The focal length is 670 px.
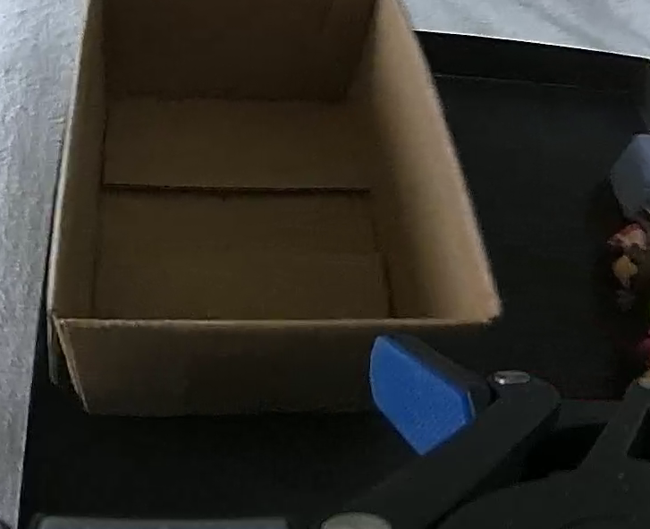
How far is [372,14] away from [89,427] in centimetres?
23.5

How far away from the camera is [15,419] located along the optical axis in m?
0.249

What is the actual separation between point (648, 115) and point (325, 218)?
10.82 inches

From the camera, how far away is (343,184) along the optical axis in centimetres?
33.9

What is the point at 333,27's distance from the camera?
32.6 cm

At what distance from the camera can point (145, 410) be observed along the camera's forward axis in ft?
0.794

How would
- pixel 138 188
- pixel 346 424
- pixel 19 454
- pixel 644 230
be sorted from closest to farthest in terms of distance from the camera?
pixel 19 454 < pixel 346 424 < pixel 138 188 < pixel 644 230

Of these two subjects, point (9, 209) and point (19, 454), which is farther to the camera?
point (9, 209)

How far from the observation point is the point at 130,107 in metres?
0.335

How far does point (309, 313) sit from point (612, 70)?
0.982 ft

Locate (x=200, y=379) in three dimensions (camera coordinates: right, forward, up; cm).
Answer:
(-4.1, 22.2, -4.0)

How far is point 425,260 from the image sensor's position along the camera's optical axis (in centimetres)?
27.7

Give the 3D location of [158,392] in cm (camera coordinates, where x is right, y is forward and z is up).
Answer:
(-5.7, 22.8, -4.6)

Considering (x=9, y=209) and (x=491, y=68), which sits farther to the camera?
(x=491, y=68)

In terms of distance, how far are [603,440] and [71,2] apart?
44.4cm

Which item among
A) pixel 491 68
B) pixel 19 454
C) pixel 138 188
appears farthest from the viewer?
pixel 491 68

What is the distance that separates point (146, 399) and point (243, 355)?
50 mm

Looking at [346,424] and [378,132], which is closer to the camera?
[346,424]

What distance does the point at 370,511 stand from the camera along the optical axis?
70 millimetres

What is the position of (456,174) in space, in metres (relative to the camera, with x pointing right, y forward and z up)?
(0.051, 0.251, 0.033)

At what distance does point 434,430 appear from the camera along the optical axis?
0.112 meters

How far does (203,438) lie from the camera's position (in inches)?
10.21

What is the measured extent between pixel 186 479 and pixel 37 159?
0.185 metres
